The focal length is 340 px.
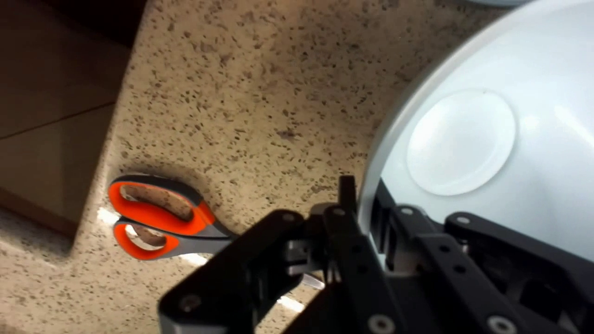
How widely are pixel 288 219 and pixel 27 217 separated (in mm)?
323

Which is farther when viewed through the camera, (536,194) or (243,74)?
(243,74)

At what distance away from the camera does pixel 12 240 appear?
29.9 centimetres

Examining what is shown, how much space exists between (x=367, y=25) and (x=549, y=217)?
15.4 cm

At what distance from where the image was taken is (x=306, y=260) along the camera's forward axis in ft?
0.398

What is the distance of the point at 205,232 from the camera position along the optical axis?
0.262 m

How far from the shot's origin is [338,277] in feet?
0.294

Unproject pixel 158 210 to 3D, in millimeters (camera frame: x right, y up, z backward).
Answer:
(-109, -33, -262)

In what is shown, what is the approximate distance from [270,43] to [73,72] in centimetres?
62.7

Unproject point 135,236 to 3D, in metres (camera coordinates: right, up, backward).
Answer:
(-0.132, -0.056, -0.276)

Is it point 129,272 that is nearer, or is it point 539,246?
point 539,246

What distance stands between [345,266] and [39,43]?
0.872 metres

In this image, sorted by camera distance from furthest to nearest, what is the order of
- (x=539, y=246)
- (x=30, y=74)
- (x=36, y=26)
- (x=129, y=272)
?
(x=36, y=26) > (x=30, y=74) > (x=129, y=272) > (x=539, y=246)

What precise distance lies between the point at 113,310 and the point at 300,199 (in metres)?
0.211

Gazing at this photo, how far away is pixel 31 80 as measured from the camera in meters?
0.567

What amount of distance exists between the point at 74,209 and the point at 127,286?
0.456 ft

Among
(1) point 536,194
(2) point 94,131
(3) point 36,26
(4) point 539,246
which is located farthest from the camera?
(3) point 36,26

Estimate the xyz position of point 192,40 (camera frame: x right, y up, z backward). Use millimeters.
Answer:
(-70, 84, -224)

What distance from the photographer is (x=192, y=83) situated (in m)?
0.234

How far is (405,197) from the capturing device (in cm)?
19.2

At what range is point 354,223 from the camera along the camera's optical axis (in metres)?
0.121

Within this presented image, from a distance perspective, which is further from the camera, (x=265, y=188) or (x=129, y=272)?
(x=129, y=272)

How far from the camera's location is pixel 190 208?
0.877 ft
